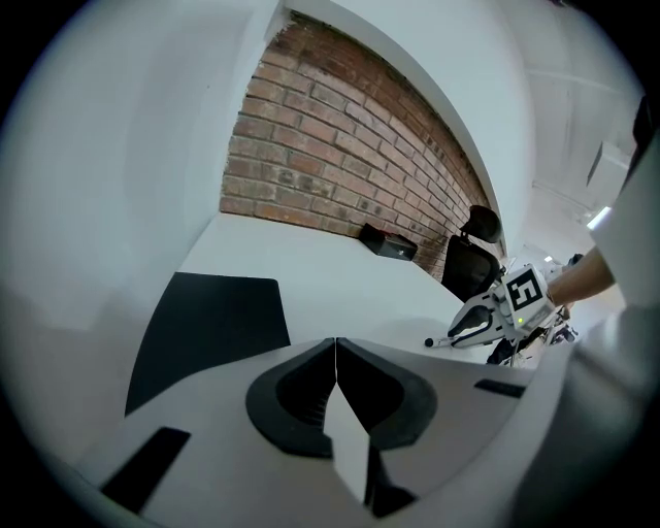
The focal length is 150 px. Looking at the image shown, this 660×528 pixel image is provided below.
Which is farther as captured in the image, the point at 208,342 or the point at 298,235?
the point at 298,235

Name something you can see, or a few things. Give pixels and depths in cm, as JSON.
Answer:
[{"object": "notebook", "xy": [211, 325], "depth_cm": 13.0}]

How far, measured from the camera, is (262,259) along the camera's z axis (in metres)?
0.289

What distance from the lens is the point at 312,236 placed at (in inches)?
19.85

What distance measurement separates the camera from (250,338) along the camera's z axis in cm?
13.8

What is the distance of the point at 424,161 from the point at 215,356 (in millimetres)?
925

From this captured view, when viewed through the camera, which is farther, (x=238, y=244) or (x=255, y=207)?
(x=255, y=207)

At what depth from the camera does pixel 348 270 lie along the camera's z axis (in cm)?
38.2

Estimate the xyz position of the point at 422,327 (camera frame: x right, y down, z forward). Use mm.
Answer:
(187, 136, 284)

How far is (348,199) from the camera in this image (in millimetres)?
569

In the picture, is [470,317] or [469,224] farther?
[469,224]

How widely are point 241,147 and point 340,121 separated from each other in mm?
319

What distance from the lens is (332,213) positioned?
0.575 metres

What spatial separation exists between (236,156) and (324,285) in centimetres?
43.6

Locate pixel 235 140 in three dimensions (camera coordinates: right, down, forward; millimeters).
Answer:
(-270, -340, 331)

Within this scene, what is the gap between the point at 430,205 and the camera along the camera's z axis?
0.770 metres

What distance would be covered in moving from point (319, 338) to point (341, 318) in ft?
0.192

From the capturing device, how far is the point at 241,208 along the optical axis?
438 millimetres
